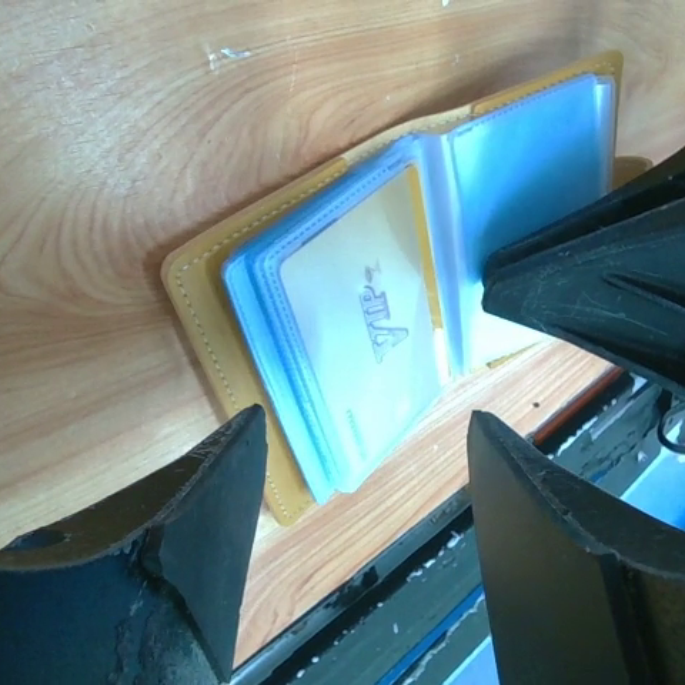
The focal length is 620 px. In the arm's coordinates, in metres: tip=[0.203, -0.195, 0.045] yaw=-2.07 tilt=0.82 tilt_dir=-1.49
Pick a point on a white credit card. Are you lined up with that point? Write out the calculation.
White credit card: pixel (354, 284)
Spot straight below the gripper: (301, 379)
Gap right in the picture ≈ 0.019 m
Gap up in the picture ≈ 0.022 m
Picture right, in the arm's axes = (cos(yaw), sin(yaw)) = (cos(-2.07), sin(-2.07)) = (-0.479, -0.878)
Picture up, in the arm's axes = (-sin(yaw), cos(yaw)) = (0.878, -0.479)
Move = gap right · picture right + gap up · picture up = 0.019 · (-0.479, -0.878) + 0.022 · (0.878, -0.479) = (0.010, -0.027) m
New position = tip + move = (0.203, -0.195) + (0.010, -0.027) = (0.213, -0.222) m
Distance to move = √(0.010² + (-0.027)²) = 0.029 m
Lined up (within 0.02 m)? 0.029 ≥ 0.02, so no
